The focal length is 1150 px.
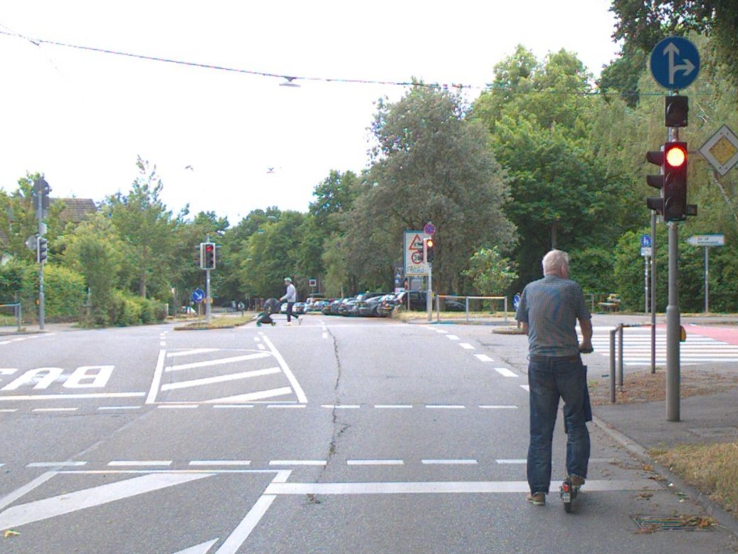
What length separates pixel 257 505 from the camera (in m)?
8.53

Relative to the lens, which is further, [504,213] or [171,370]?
[504,213]

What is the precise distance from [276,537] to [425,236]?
156 ft

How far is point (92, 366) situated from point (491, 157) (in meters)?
32.9

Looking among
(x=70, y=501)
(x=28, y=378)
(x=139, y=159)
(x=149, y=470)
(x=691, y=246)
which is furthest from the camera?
(x=139, y=159)

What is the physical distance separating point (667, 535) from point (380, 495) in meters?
2.38

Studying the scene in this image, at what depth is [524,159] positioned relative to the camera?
204 feet

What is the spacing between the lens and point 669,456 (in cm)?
1000

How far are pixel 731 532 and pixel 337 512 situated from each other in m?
2.76

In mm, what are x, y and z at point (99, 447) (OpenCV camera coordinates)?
(-2635, 1601, 11645)

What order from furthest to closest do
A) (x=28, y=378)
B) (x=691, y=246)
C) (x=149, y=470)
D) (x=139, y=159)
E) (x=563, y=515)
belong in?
1. (x=139, y=159)
2. (x=691, y=246)
3. (x=28, y=378)
4. (x=149, y=470)
5. (x=563, y=515)

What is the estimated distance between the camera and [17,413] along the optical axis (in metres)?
15.1

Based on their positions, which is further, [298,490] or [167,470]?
[167,470]

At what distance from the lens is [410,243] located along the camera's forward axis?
54.8 meters

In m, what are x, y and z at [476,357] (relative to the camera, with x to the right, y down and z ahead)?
(2.23, 1.60, 23.73)

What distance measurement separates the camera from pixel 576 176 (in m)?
61.8

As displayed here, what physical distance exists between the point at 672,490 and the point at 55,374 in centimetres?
1433

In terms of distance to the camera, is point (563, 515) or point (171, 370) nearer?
point (563, 515)

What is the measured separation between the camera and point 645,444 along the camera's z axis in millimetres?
11255

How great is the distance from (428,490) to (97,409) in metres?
7.50

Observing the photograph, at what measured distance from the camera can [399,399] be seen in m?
16.2

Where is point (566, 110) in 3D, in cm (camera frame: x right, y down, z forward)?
(1221, -983, 7053)

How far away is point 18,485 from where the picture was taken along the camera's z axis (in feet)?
31.2
